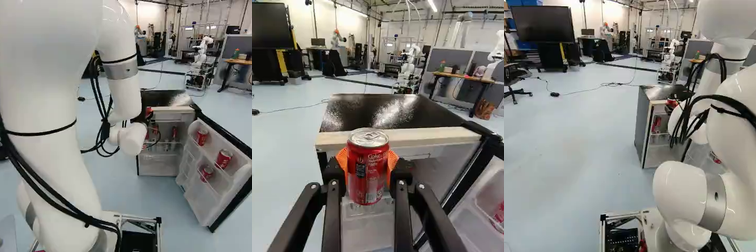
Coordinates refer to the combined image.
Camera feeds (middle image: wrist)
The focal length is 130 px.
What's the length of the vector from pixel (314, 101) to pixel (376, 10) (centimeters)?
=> 753
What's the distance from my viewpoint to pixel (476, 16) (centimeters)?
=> 645
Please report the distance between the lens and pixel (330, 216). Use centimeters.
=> 9
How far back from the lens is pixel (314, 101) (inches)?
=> 103
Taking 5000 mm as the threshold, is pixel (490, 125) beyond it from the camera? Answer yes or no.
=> no
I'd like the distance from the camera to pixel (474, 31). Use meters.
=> 6.69
